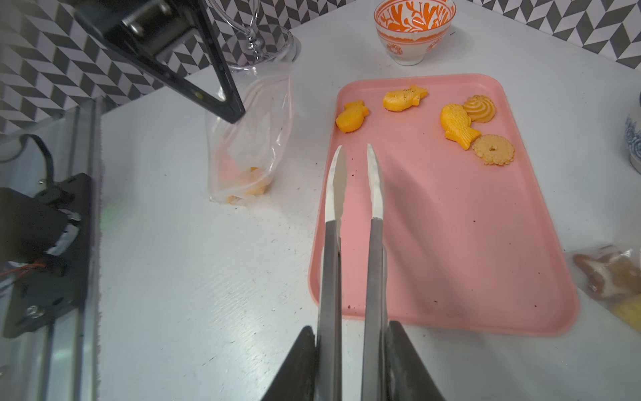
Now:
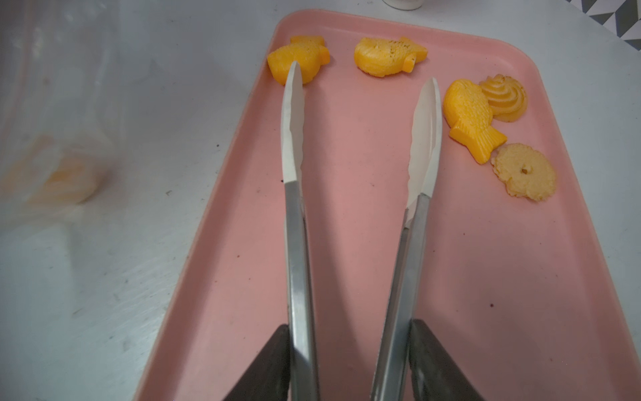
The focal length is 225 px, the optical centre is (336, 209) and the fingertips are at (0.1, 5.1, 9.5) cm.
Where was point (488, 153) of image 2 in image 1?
[469, 143]
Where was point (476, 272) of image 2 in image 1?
[465, 206]
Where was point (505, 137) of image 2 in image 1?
[479, 132]
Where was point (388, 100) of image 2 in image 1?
[406, 124]
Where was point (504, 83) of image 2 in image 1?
[478, 100]
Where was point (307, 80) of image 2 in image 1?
[357, 127]
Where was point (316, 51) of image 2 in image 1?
[360, 110]
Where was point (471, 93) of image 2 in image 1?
[454, 110]
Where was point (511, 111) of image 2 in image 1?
[484, 116]
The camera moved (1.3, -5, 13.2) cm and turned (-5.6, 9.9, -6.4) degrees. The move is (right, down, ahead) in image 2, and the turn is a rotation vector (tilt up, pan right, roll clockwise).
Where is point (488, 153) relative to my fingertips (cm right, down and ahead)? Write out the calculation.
Same point in image 1: (469, 143)
Lens distortion: small
Without the rotation = (469, 143) rotated by (5.6, -9.9, 6.4) degrees = (431, 138)
Disparity in x = 431 − 488 = -57 px
Pixels from centre = 431 − 336 = 95 px
Depth = (focal length × move right − pixels from centre × move ahead) ÷ disparity = (225 × 1.3 − 95 × 13.2) ÷ (-57) = (292.5 − 1254) ÷ (-57) = -961.5 ÷ (-57) = 16.9 cm
Right of the camera ≈ 11.5 cm
Down from the camera ≈ -3.9 cm
Offset = (right, down, depth) − fingertips = (11.5, -3.9, 16.9) − (0.1, 5.1, 9.5) = (11.4, -9.0, 7.4) cm
Is that point where the fingertips would close? no
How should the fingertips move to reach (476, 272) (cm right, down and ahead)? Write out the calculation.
Same point in image 1: (465, 206)
Lens distortion: small
Without the rotation = (465, 206) rotated by (5.6, -9.9, 6.4) degrees = (419, 196)
Disparity in y = 196 − 272 = -76 px
Pixels from centre = 196 − 209 = -13 px
Depth = (focal length × move down − pixels from centre × move ahead) ÷ disparity = (225 × (-5) − (-13) × 13.2) ÷ (-76) = (-1125 − (-171.6)) ÷ (-76) = -953.4 ÷ (-76) = 12.5 cm
Right of the camera ≈ 7.8 cm
Down from the camera ≈ 3.3 cm
Offset = (right, down, depth) − fingertips = (7.8, 3.3, 12.5) − (0.1, 5.1, 9.5) = (7.7, -1.8, 3.0) cm
Is that point where the fingertips would close? no
